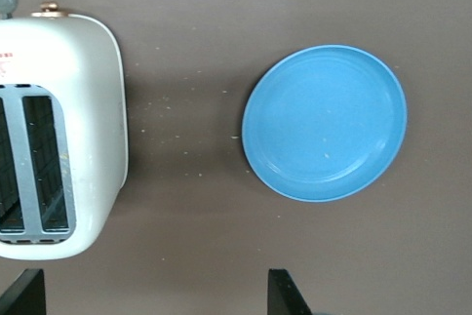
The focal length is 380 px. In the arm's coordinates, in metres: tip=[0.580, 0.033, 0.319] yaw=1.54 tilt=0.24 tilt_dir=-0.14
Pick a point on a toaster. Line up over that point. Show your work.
Toaster: at (30, 144)
Spot straight below the gripper: (179, 101)
Error right in the picture: about -0.124 m
Error up in the picture: about 0.002 m
Picture right, in the arm's axes = (cos(yaw), sin(yaw)) = (cos(1.54), sin(1.54)) = (0.031, 1.000)
Picture up, in the arm's axes = (-sin(yaw), cos(yaw)) = (-1.000, 0.031)
Move = error right * picture right + error up * picture up = -0.124 * (0.031, 1.000) + 0.002 * (-1.000, 0.031) = (-0.006, -0.124) m
Target = tip + move = (0.580, 0.033) + (-0.006, -0.124) = (0.574, -0.091) m
Distance to move = sqrt((-0.006)^2 + (-0.124)^2) = 0.124 m
Lined up already (within 0.02 m)? 0.124 >= 0.02, so no
